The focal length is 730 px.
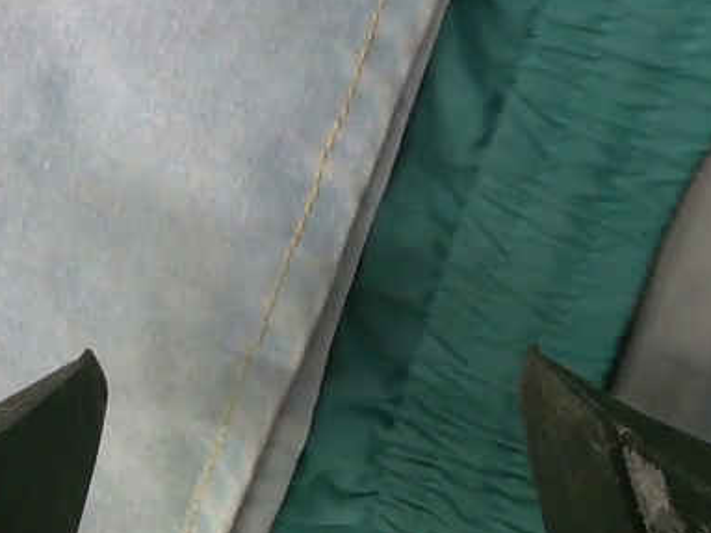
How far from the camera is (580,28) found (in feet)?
0.518

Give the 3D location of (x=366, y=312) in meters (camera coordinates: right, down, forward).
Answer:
(0.003, 0.012, 0.189)

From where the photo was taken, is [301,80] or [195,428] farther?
[195,428]

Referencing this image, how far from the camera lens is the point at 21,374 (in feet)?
0.603

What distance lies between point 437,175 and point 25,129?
3.90 inches

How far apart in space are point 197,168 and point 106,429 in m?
0.071

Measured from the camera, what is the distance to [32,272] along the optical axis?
17.9cm

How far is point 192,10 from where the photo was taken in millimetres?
161

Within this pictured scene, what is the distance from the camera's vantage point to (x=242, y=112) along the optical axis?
0.528 feet

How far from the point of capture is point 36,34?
0.553ft

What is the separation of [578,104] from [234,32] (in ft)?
0.255

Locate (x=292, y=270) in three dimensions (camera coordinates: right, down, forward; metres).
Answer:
(-0.014, 0.001, 0.166)

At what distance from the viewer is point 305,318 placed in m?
0.168

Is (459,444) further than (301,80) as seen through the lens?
Yes

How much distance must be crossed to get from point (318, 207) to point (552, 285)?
6.0 cm

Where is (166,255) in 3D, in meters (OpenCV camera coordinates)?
(-0.045, -0.003, 0.171)

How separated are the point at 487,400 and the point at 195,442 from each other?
0.073m

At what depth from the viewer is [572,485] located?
115mm

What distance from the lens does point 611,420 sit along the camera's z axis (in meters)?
0.106

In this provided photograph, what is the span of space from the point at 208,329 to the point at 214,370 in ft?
0.034
